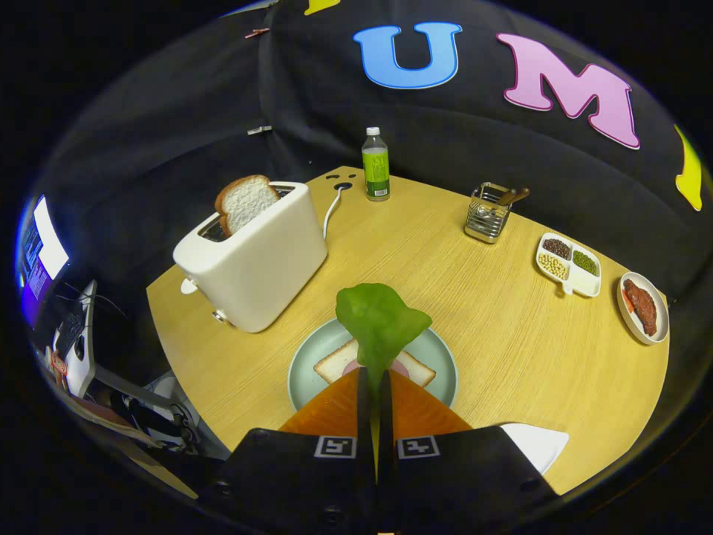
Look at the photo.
Query: Find the distance between the bread at (x=342, y=362) and the camera.
Result: About 0.27 m.
Query: Please determine whether the green label at (x=375, y=164) is closer to the camera than the plate at (x=442, y=357). Reply YES or NO.
Result: NO.
Query: Estimate how far from the lens the slice at (x=245, y=202) is.
Result: About 0.31 m.
Query: Which one is more in the foreground, the toaster at (x=255, y=260) or pixel (x=575, y=213)?
Result: The toaster at (x=255, y=260).
